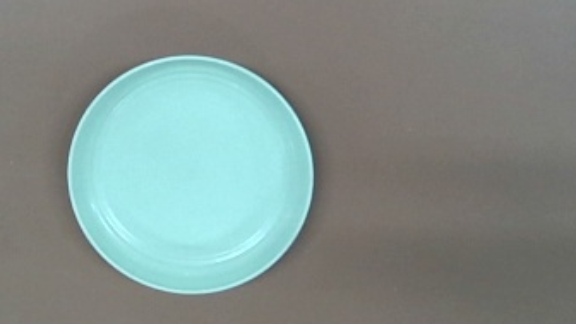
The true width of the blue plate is 19.7 centimetres.
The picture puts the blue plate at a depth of 55.5 centimetres.
